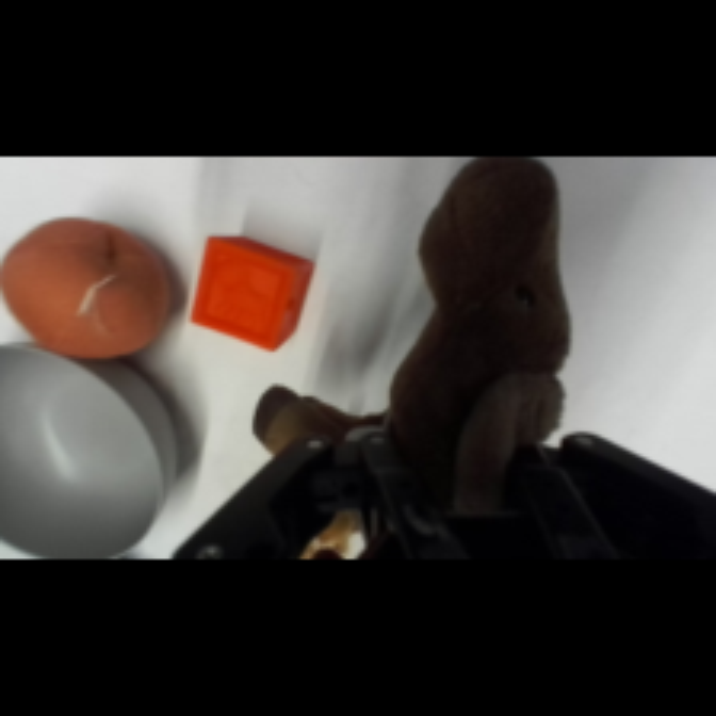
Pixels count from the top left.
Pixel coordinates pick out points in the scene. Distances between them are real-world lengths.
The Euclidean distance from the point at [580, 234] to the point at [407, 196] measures 11.4 cm.
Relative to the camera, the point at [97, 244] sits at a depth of 22.4 cm.
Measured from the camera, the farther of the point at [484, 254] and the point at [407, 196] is the point at [407, 196].
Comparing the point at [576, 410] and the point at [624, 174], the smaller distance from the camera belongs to the point at [624, 174].
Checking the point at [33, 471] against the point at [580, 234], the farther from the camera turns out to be the point at [33, 471].
